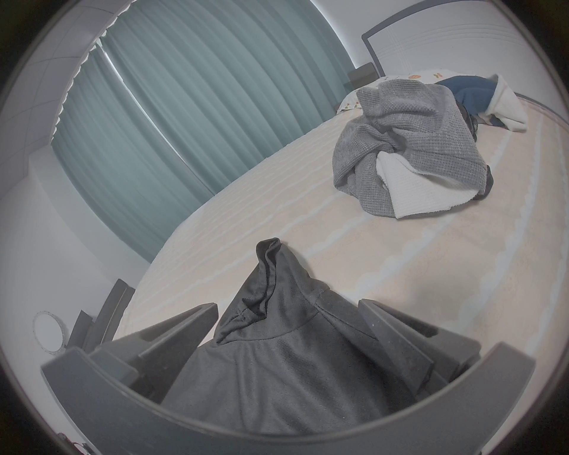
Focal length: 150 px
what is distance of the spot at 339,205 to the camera 23.5 centimetres.
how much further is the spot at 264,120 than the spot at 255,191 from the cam 53.0 centimetres.
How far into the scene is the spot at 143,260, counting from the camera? 176.3 centimetres.
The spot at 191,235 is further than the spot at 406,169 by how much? 52.9 centimetres.
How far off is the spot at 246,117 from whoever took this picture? 104.3 centimetres.
